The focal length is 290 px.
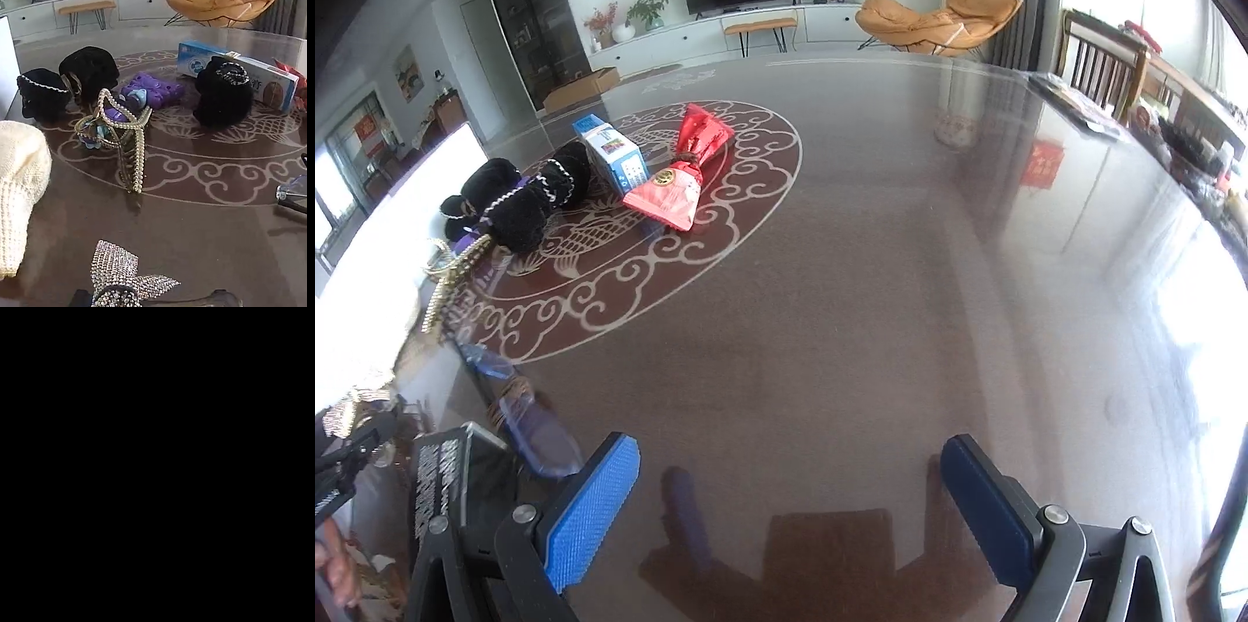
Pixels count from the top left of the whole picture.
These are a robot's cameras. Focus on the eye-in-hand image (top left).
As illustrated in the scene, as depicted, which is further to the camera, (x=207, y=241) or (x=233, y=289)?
(x=207, y=241)

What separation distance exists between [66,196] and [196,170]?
0.10 metres

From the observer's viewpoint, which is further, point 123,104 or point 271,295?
point 123,104

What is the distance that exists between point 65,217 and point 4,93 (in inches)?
7.73

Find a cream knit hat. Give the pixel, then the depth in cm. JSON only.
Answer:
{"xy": [1, 190], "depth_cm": 15.1}

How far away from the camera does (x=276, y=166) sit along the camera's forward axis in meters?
0.22

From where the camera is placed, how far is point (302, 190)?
0.20m

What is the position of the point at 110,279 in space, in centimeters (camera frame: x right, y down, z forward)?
(-1.6, 4.8, 10.1)

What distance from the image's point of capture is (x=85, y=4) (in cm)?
235.1

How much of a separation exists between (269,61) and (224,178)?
33.1 centimetres

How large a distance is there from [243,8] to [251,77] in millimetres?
1716

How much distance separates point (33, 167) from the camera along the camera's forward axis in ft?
0.55

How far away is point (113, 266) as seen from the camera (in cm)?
10.8

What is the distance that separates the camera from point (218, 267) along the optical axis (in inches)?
5.94

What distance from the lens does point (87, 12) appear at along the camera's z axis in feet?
7.94

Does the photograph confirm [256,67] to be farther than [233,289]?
Yes

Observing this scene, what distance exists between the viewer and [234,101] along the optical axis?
23.6cm

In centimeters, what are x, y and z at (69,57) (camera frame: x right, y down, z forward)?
(-8.5, -10.5, 28.3)
